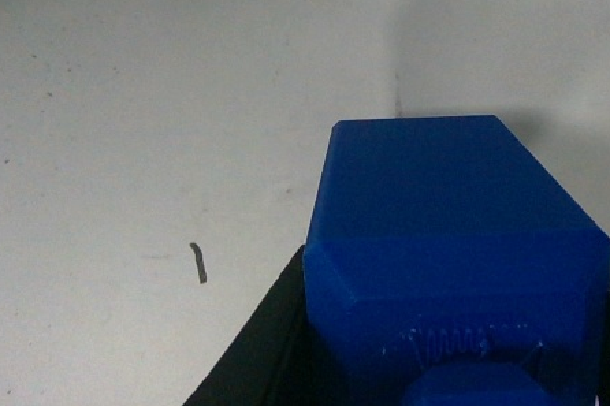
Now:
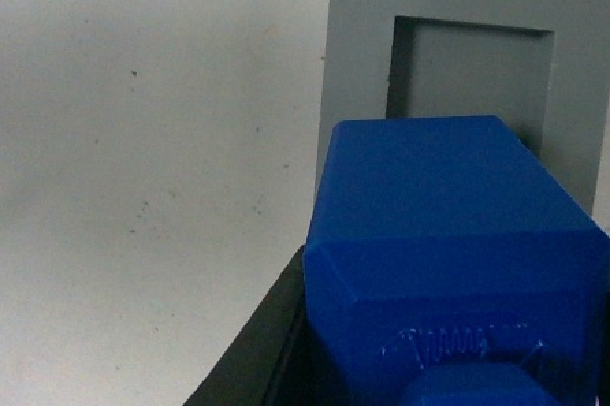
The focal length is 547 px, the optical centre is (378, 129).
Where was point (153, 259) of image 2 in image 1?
out of view
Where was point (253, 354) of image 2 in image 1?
on the gripper
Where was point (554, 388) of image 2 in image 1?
on the gripper
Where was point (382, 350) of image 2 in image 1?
moved
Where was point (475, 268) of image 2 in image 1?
on the gripper
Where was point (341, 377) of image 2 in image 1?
on the gripper
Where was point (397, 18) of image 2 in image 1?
out of view
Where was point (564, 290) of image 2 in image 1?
on the gripper
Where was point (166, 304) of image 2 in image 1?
[51, 46]
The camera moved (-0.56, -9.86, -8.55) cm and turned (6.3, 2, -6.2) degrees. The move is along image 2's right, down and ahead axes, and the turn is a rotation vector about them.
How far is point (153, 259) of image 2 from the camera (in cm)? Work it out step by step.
Same point in image 1: out of view, so can't triangulate
Estimated depth ≈ 24.5 cm
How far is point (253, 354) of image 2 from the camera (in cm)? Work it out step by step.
Same point in image 1: it moves with the camera, so can't triangulate
Estimated depth ≈ 7.1 cm
